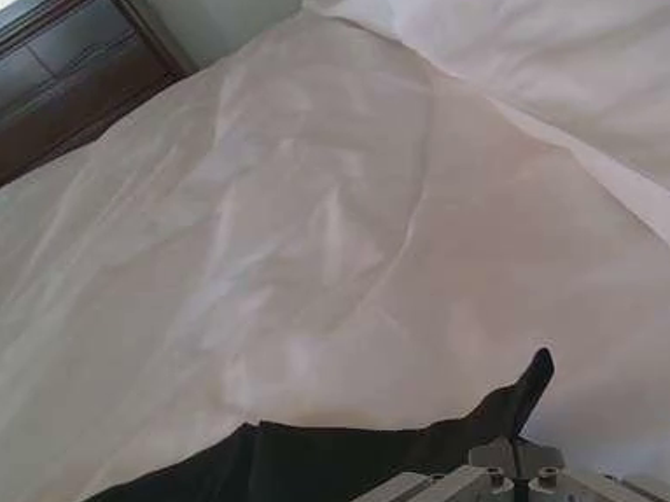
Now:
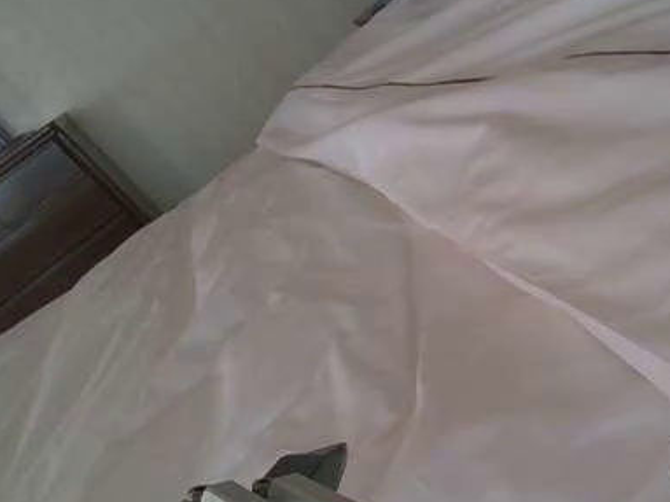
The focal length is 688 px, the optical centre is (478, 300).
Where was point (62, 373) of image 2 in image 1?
[76, 206]
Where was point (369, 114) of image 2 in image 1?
out of view
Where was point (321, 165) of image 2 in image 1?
[357, 24]
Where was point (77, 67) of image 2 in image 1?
out of view
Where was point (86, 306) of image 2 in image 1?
[110, 148]
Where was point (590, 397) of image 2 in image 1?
[587, 246]
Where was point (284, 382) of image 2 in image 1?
[281, 221]
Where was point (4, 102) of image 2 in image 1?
out of view
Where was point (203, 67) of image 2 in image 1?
out of view
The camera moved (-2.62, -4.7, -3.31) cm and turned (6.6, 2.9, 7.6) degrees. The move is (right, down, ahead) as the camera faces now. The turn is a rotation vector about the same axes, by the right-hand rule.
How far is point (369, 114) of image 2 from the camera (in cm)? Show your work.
In image 1: out of view, so can't triangulate
Estimated depth ≈ 74.2 cm
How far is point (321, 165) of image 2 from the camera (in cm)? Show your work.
In image 1: (357, 24)
Lens distortion: small
Without the rotation = (357, 24) rotated by (-6.6, -2.9, -7.6) degrees = (296, 129)
Disparity in y = 129 - 165 = -36 px
Pixels from centre = 129 - 300 = -171 px
Depth = (focal length * move down - pixels from centre * move ahead) / disparity = (688 * (-4.7) - (-171) * (-3.31)) / (-36) = (-3233.6 - 566.01) / (-36) = -3799.61 / (-36) = 105.5 cm
